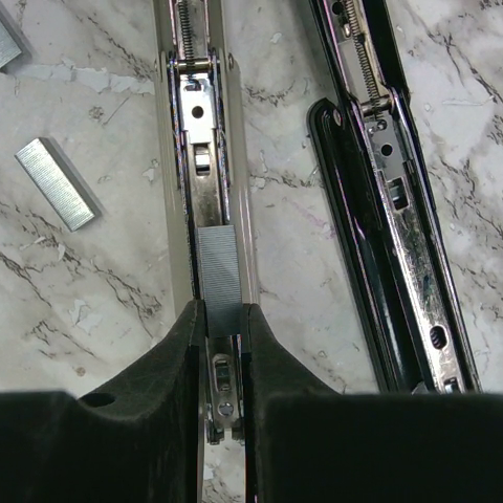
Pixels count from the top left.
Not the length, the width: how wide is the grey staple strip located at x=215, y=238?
approx. 1.3 cm

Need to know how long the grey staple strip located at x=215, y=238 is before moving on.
approx. 3.6 cm

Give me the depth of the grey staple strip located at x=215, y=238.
approx. 15.1 cm

